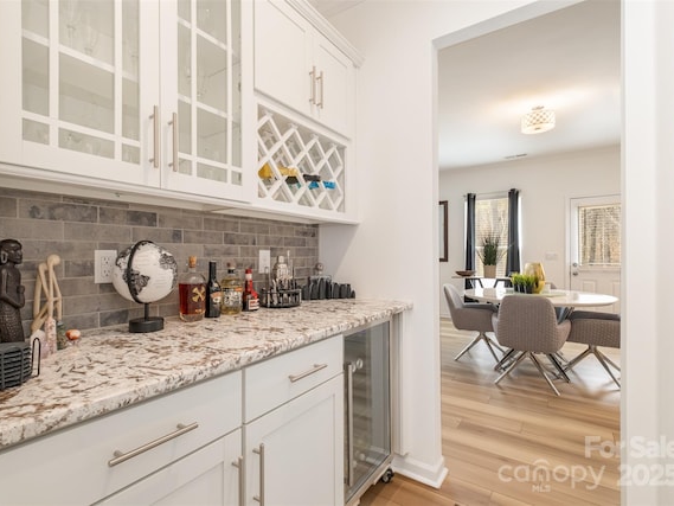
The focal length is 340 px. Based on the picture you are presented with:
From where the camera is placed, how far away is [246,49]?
53.7 inches

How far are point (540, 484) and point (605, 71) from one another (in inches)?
123

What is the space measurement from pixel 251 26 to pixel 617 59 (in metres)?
2.91

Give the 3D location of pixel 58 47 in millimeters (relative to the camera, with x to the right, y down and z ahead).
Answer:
(-733, -539, 873)

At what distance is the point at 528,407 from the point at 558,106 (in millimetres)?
2982

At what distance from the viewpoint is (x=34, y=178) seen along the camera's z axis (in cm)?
84

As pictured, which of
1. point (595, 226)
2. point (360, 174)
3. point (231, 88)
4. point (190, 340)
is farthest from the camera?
point (595, 226)

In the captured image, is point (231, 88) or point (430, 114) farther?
point (430, 114)

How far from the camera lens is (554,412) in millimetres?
2541

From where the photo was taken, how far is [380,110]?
1981 mm

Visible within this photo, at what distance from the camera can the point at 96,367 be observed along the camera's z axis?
2.63 ft

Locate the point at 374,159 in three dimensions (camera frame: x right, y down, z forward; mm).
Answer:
(220, -551, 2004)

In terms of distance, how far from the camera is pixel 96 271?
1182mm

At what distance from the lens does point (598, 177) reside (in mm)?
5163

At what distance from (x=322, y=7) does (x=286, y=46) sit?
2.85 feet

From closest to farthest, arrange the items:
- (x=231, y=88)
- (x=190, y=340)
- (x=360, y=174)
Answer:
1. (x=190, y=340)
2. (x=231, y=88)
3. (x=360, y=174)

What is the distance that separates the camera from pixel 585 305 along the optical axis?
9.01 ft

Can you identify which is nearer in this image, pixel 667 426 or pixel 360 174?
pixel 667 426

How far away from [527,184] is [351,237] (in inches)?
191

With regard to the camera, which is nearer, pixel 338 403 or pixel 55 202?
pixel 55 202

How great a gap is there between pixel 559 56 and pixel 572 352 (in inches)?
129

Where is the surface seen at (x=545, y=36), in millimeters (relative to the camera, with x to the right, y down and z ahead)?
(1470, -1533, 2442)

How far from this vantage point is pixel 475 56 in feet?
8.89
